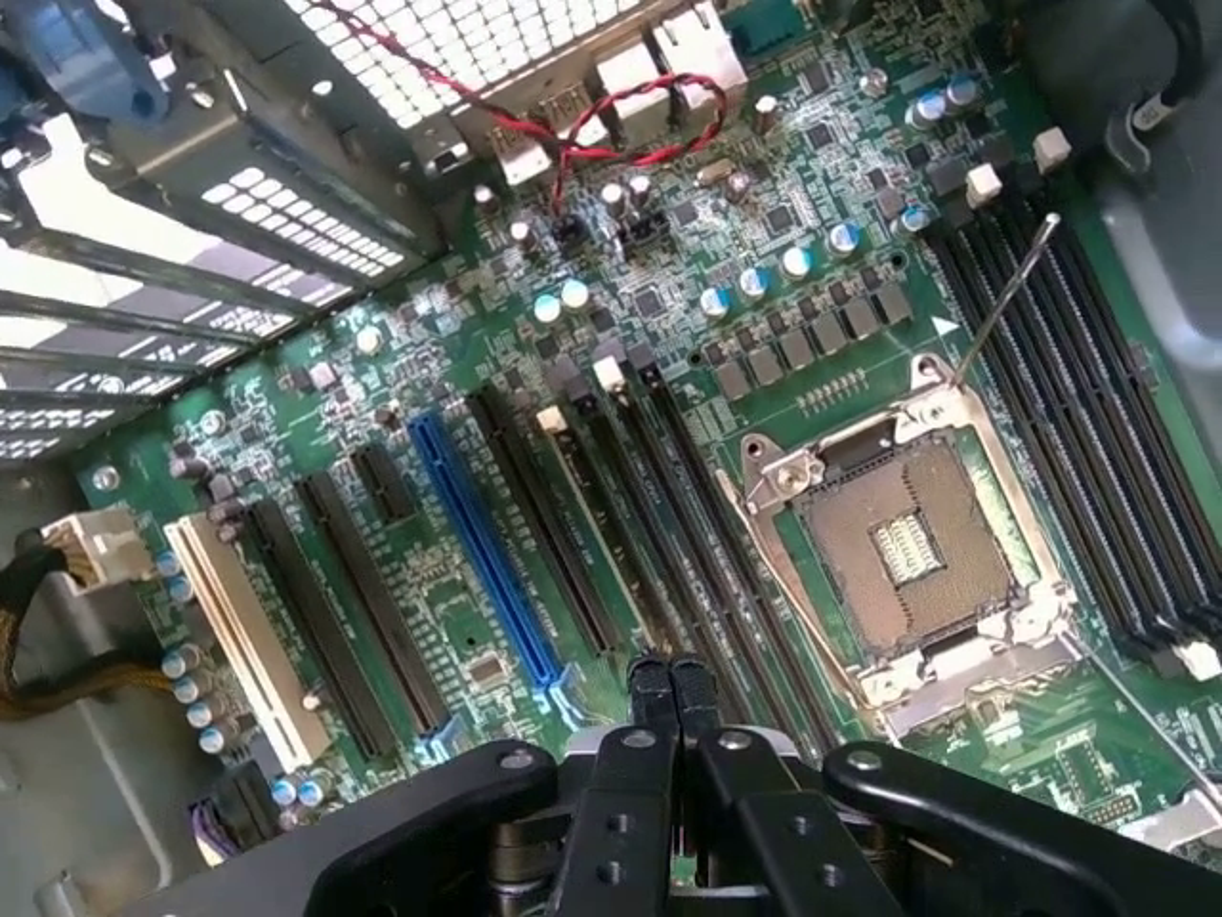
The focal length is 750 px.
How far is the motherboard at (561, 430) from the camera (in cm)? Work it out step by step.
Real size ≈ 33.6 cm
Edges: (115, 430), (1192, 430)
Size in pixels = 1192 − 115 = 1077 px
Distance from the camera = focal length × real size ÷ size in pixels = 750 × 33.6 ÷ 1077 = 23.4 cm
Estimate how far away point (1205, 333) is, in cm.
20.5
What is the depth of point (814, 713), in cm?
22.9
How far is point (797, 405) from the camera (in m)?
0.228
